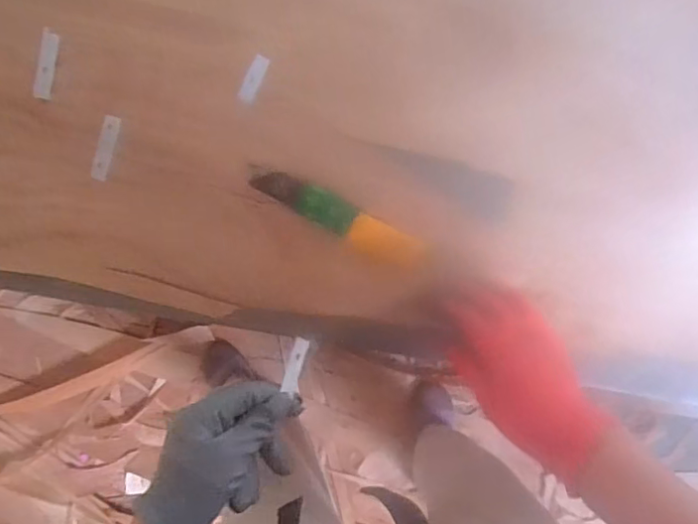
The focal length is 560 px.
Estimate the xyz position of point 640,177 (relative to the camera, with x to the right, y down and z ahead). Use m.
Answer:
(0.266, -0.077, 0.508)

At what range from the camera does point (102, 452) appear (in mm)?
1225

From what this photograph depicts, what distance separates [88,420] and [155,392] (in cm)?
16.1

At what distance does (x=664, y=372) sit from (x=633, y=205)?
15.2 centimetres

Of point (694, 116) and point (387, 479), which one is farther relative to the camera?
point (387, 479)

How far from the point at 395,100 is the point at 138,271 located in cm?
26.4

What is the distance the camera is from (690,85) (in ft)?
1.673

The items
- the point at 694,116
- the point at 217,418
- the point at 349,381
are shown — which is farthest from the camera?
the point at 349,381

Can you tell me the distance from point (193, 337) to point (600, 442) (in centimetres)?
95.8

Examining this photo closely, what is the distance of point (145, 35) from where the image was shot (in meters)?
0.470

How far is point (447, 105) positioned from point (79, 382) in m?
1.056

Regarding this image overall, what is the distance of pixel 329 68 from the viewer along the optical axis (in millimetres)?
472

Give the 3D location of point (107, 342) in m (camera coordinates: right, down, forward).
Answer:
(-0.514, 0.172, 1.188)

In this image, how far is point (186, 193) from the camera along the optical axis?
47.5 centimetres

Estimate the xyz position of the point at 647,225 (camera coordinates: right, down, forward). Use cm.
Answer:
(27.2, -3.3, 50.8)

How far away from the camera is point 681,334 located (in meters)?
0.503

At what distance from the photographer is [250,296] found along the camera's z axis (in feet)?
1.595

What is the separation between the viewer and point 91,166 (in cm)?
46.4

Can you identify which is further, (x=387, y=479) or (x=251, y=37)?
(x=387, y=479)

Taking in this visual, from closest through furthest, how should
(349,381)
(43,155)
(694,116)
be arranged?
(43,155), (694,116), (349,381)

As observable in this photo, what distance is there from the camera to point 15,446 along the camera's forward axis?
3.843 feet

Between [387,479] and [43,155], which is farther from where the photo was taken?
[387,479]

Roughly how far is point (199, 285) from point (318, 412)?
792 millimetres
